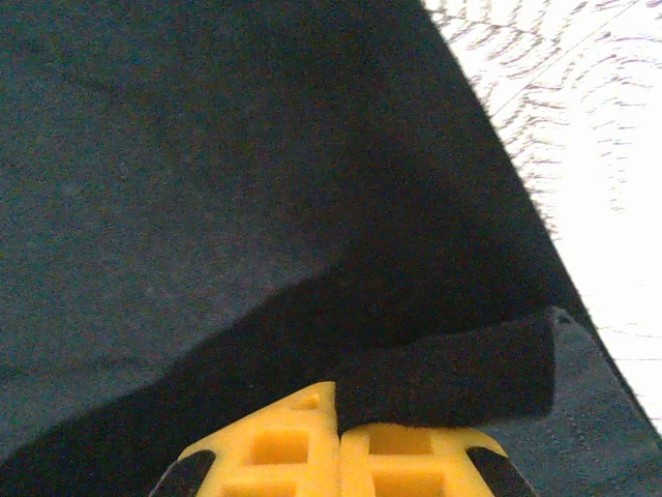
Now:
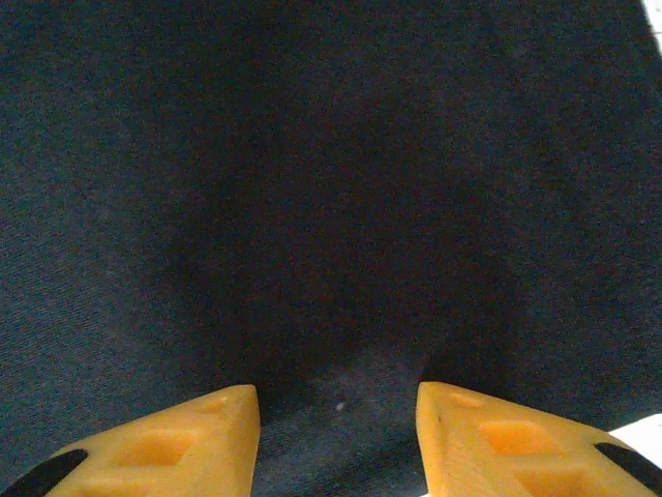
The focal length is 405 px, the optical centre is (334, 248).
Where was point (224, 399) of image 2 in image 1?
on the gripper
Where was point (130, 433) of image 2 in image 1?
on the gripper
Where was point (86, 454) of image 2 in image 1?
on the gripper
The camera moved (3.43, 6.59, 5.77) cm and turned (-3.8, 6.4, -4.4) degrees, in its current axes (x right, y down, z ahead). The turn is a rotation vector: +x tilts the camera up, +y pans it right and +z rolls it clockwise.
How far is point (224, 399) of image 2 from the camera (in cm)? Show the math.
Same point in image 1: it moves with the camera, so can't triangulate
Depth ≈ 8.1 cm
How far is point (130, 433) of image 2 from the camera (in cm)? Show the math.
Same point in image 1: it moves with the camera, so can't triangulate
Depth ≈ 6.8 cm
